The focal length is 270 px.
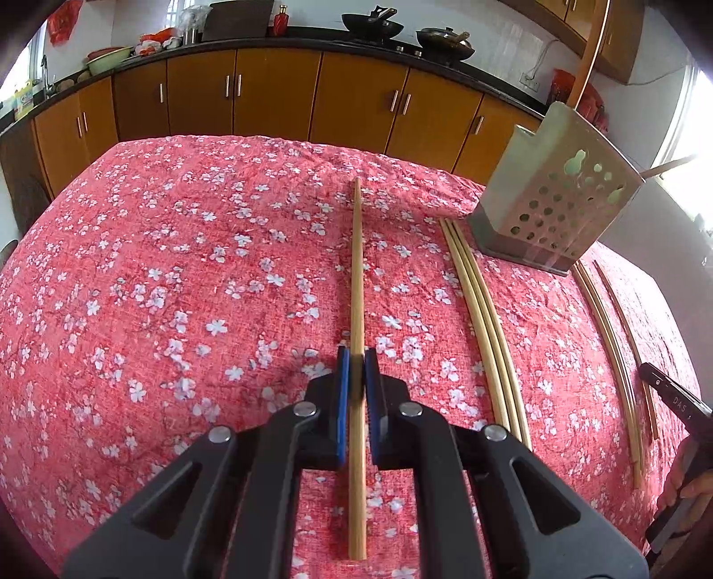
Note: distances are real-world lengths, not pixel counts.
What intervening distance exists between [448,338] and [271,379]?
99 millimetres

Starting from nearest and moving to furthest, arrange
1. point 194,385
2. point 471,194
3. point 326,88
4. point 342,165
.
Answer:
point 194,385 → point 342,165 → point 471,194 → point 326,88

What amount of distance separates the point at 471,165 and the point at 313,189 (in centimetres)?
135.6

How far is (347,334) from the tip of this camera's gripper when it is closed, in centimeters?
1.6

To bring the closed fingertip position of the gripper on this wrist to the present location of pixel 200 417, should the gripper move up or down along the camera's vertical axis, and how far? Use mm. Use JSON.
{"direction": "down", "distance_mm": 20}

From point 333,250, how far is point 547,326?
6.86 inches

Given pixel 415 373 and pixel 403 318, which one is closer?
pixel 415 373

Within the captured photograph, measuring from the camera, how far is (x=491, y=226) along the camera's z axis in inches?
7.99

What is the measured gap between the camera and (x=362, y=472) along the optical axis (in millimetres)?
96

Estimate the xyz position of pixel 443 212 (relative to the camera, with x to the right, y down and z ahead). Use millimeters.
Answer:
(81, -73, 237)

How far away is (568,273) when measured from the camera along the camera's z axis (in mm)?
239

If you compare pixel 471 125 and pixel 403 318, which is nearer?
pixel 403 318

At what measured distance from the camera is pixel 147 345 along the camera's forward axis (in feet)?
0.351

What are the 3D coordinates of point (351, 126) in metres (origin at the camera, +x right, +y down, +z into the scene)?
(-0.019, -0.758, 1.104)

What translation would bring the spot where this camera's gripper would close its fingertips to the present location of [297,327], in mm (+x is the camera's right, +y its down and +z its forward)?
(-29, -16, 4)

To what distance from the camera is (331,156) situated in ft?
0.865

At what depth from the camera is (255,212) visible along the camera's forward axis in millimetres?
184

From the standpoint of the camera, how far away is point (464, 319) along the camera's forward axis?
16.3 cm

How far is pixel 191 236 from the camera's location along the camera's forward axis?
0.157 metres

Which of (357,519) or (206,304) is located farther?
(206,304)

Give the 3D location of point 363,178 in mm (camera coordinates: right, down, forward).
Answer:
(8, -107, 245)

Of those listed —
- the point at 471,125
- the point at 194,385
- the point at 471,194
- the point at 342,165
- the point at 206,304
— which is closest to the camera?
the point at 194,385

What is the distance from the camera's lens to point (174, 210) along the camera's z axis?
17.0 cm

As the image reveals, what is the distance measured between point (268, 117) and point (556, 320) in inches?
51.65

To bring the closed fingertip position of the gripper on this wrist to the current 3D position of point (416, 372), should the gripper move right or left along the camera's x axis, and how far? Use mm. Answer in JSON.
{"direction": "right", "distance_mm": 32}

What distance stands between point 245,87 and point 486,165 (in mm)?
1268

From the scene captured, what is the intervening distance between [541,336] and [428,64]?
1232mm
